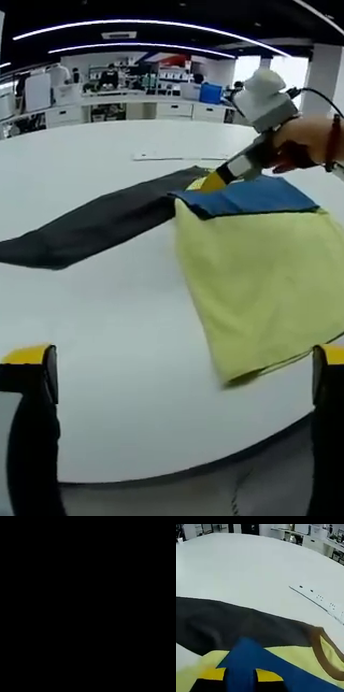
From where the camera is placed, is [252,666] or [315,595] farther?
[315,595]

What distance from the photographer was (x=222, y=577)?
325 millimetres

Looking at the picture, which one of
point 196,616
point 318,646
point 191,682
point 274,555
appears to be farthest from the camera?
point 274,555

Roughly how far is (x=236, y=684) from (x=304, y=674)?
0.096 meters

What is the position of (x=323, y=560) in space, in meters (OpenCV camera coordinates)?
(0.370, -0.270, 0.540)

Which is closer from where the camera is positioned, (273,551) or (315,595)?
(315,595)

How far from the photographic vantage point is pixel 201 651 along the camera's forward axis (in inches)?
6.00

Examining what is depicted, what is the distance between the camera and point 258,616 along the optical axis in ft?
0.704

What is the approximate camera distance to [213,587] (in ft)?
0.952

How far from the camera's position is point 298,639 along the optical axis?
18.4 cm

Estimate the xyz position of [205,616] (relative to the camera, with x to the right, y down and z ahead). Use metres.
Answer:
(-0.105, 0.017, 0.204)

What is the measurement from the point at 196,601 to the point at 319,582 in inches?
14.46

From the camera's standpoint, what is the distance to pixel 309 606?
0.839 feet

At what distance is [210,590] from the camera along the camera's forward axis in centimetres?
27.9

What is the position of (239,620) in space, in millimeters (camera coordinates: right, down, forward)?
(-37, 22, 205)

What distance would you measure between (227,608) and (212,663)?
0.122 meters

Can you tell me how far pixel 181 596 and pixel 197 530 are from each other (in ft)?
20.565

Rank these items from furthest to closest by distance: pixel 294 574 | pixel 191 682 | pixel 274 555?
pixel 274 555 → pixel 294 574 → pixel 191 682

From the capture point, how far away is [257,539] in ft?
2.444

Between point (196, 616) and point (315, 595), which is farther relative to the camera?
point (315, 595)

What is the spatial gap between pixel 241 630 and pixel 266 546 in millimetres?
573

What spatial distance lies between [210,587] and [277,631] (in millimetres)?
215

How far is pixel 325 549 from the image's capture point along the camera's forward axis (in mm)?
1771
